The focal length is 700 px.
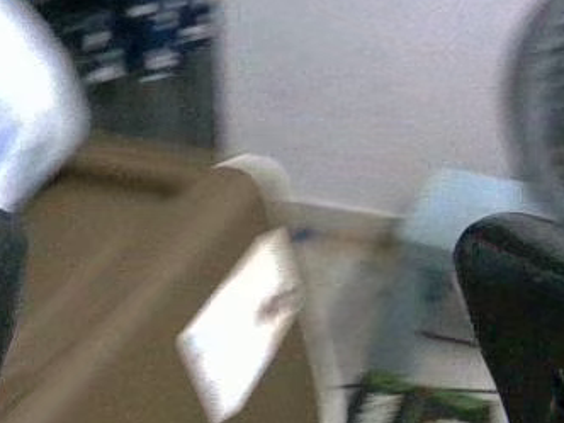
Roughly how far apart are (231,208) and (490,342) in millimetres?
248

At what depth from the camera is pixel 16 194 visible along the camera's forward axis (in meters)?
0.304

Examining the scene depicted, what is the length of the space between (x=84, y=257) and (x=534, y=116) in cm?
40.4

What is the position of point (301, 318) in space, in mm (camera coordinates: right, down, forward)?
(10, 59, 381)

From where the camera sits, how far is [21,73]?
0.315 m

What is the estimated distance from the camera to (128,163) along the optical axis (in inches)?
15.07

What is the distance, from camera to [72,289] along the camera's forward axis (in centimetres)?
28.9

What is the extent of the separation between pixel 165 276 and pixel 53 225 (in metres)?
0.090

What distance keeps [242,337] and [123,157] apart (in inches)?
5.17

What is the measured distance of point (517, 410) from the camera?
0.295 ft

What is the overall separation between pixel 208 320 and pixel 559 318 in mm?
231

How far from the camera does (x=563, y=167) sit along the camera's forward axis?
59.1 cm

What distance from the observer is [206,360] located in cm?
29.6

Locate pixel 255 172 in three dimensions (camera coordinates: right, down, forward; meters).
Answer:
(-0.015, -0.020, 0.369)

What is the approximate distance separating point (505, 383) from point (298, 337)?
0.288m

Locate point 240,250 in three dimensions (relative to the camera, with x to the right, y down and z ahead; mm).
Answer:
(-20, 19, 330)

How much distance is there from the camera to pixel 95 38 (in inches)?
38.14

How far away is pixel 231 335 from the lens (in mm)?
316
